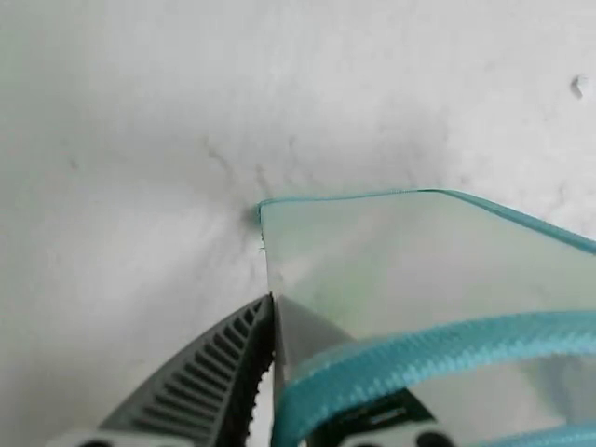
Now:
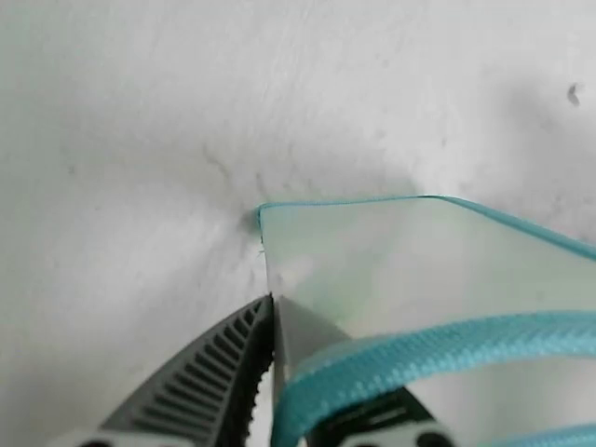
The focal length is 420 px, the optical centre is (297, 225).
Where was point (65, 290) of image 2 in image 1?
[66, 285]
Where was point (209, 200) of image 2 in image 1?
[209, 195]
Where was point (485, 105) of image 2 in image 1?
[486, 99]
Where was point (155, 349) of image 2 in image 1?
[155, 344]
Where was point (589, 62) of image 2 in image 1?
[590, 56]
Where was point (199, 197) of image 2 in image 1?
[200, 192]
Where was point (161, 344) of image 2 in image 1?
[161, 339]
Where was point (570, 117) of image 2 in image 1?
[571, 110]
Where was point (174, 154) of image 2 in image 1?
[174, 149]
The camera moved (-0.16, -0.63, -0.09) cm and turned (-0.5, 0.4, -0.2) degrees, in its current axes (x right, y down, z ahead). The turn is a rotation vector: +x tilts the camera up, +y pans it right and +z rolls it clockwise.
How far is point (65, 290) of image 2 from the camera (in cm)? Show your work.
In image 1: (66, 285)
Lens distortion: small
Corrected for the turn = (66, 285) rotated by (0.5, -0.4, 0.2) degrees = (62, 281)
Disparity in y = 281 − 290 = -9 px, too small to triangulate
Depth ≈ 27.2 cm
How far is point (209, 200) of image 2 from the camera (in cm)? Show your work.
In image 1: (209, 195)
Lens distortion: small
Corrected for the turn = (209, 195) rotated by (0.5, -0.4, 0.2) degrees = (206, 191)
Disparity in y = 191 − 200 = -9 px, too small to triangulate
Depth ≈ 27.8 cm
